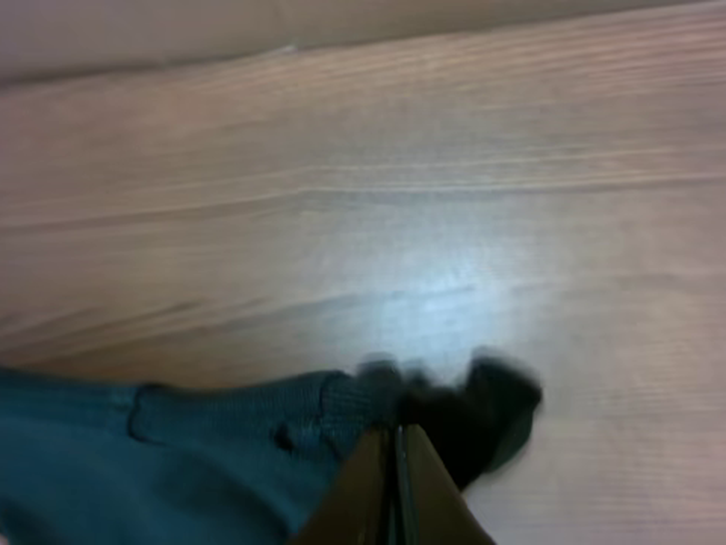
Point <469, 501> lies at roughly 0.395 m from the camera.
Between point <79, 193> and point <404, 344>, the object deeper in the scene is point <79, 193>.
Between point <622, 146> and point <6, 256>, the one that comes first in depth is point <622, 146>.
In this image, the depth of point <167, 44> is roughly 0.508 m.
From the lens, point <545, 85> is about 0.450 m away.
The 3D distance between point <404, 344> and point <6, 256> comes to 0.416 m.
